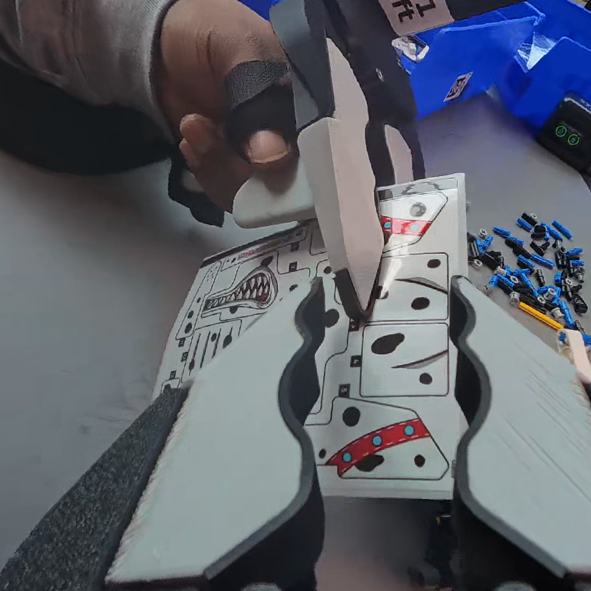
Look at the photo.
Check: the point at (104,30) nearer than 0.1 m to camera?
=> Nope
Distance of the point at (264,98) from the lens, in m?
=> About 0.186 m
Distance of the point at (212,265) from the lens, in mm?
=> About 208 mm
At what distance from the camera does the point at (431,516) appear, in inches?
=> About 8.8 in
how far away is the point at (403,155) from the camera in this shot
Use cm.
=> About 21.4 cm
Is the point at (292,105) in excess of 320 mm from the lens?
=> Nope
